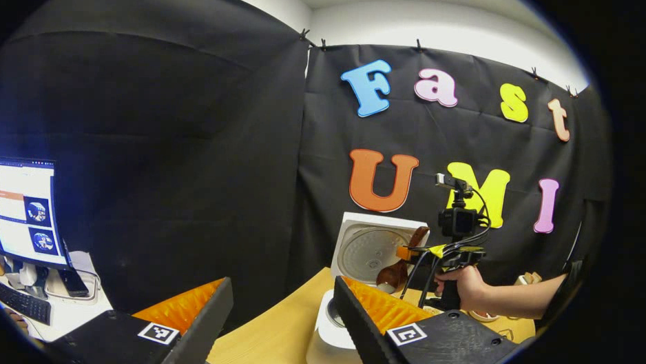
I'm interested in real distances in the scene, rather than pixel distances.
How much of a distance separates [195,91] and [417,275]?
3.908 ft

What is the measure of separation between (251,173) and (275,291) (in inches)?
28.14

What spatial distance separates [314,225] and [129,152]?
0.851m

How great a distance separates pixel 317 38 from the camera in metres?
1.110

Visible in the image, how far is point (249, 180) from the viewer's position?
82.3 centimetres

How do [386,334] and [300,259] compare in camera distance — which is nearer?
[386,334]

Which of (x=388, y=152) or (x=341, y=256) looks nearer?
(x=341, y=256)

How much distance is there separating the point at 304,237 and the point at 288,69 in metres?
0.930

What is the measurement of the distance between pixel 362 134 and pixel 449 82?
21.47 inches

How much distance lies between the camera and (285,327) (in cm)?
46.5

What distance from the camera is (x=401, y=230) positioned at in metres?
0.479

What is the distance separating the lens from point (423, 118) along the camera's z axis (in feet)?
2.932

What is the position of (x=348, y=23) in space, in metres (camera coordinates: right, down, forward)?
(0.216, -1.147, 1.066)

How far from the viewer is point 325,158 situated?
1.026 metres

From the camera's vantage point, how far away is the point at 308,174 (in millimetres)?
1041

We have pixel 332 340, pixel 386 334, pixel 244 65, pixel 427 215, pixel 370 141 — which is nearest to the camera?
pixel 386 334

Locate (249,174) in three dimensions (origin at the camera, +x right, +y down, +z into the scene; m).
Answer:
(-0.284, -0.033, 0.820)

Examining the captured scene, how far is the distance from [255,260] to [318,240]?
0.319m

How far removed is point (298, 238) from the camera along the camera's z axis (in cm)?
104.9

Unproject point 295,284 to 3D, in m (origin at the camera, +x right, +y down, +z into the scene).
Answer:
(-0.131, 0.612, 1.039)

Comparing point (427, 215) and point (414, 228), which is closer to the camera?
point (414, 228)

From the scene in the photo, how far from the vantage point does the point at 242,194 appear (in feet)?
2.619

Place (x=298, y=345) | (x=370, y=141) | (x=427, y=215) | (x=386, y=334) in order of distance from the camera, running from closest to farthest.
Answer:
(x=386, y=334), (x=298, y=345), (x=427, y=215), (x=370, y=141)
